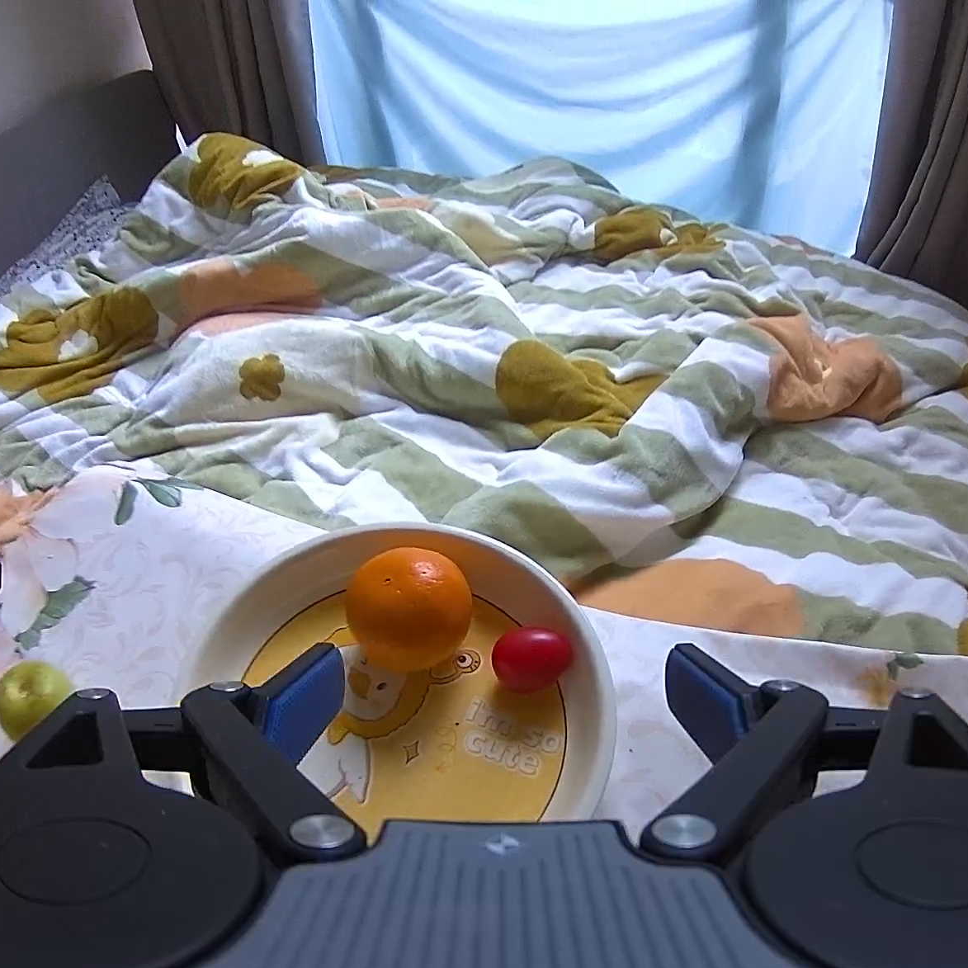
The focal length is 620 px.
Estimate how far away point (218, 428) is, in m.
0.697
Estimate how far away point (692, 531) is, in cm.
57.3
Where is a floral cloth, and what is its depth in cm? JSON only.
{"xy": [113, 568], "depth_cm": 34.1}
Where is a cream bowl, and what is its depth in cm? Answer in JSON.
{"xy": [595, 658], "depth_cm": 25.6}
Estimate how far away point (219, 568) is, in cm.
33.9
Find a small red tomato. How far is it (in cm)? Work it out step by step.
Location: (531, 658)
Edge pixels: (494, 670), (570, 644)
Span in pixels = √((570 − 494)² + (670 − 644)²) = 80 px
Actual span ≈ 3.6 cm
Depth = focal length × actual span / span in pixels = 620 × 3.6 / 80 = 27.9 cm
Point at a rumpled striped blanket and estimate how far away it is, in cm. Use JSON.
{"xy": [492, 347], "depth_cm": 68.9}
